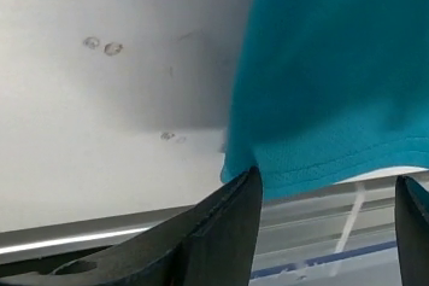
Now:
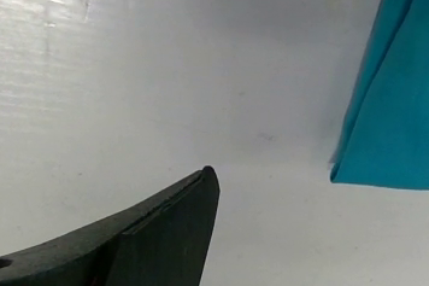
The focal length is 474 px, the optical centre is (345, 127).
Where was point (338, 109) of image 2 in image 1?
out of view
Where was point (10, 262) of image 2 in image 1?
on the gripper
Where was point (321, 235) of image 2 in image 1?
out of view
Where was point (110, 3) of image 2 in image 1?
out of view
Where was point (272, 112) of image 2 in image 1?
out of view
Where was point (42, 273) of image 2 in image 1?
on the gripper
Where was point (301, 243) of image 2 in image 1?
out of view
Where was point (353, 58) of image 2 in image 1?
out of view
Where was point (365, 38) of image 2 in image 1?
out of view
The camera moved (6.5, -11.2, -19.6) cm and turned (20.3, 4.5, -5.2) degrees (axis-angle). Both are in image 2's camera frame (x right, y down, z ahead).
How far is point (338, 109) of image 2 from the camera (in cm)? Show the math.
Same point in image 1: out of view, so can't triangulate
Estimated depth ≈ 26.3 cm
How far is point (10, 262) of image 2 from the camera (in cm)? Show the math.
Same point in image 1: it moves with the camera, so can't triangulate
Estimated depth ≈ 7.7 cm
